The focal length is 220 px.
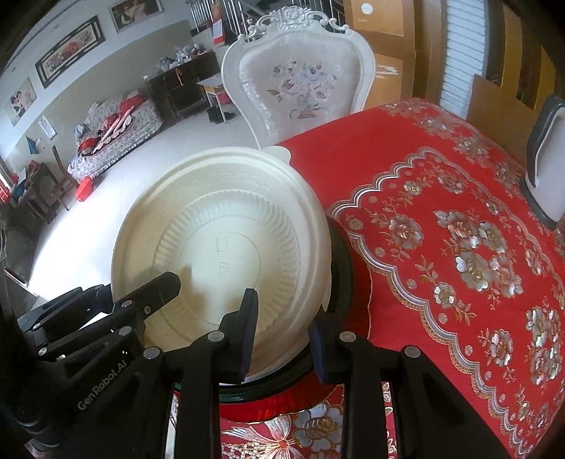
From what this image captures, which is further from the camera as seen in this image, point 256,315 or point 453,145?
point 453,145

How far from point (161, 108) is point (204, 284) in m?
3.19

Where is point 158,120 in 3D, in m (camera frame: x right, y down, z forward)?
(-1.670, -1.642, 2.307)

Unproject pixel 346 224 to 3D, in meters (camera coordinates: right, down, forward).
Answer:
(0.076, -0.018, 0.241)

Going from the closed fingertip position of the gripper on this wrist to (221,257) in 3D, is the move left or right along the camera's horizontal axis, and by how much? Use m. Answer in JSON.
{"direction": "left", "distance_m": 0.044}

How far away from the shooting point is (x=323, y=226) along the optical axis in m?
0.11

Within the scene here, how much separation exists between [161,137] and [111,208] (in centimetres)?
123.7

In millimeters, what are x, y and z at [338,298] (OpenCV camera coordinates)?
(36, 36, 127)

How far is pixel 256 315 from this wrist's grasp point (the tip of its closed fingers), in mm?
28

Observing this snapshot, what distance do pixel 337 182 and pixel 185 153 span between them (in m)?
2.06

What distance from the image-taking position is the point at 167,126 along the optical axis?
2.47 metres

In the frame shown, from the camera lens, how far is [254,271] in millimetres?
148

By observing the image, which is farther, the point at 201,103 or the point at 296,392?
the point at 201,103

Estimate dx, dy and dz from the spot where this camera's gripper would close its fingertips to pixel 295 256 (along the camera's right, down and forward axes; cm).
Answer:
(0.8, -2.7, 0.3)

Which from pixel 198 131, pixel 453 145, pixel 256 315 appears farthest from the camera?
pixel 198 131

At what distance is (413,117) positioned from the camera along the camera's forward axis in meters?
0.37

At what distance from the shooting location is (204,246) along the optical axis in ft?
0.52

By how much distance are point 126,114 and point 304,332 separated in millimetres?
3341

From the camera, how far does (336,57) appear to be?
1.571ft

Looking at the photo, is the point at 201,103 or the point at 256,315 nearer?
the point at 256,315

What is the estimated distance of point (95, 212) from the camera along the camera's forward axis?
1.71m

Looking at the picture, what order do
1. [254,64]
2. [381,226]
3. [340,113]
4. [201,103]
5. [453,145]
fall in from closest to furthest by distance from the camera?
[381,226] → [453,145] → [254,64] → [340,113] → [201,103]

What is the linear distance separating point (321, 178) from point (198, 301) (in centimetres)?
22.4

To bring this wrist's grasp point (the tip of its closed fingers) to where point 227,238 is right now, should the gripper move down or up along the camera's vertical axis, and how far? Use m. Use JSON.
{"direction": "up", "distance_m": 0.038}

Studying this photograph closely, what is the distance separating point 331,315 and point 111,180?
293.0 cm

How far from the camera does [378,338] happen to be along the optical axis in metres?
0.17

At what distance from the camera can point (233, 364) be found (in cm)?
6.7
